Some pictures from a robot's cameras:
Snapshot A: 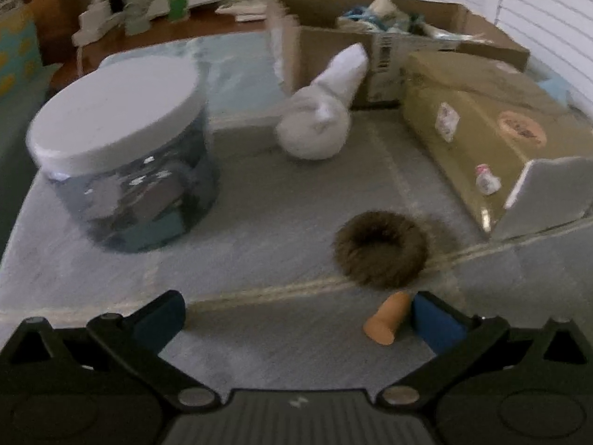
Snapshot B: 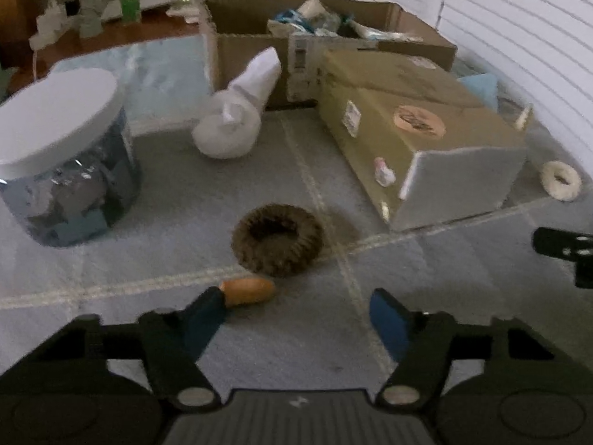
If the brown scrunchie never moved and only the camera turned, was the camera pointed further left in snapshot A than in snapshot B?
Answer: yes
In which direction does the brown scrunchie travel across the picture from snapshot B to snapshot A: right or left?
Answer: right
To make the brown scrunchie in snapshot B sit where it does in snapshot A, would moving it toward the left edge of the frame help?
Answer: no
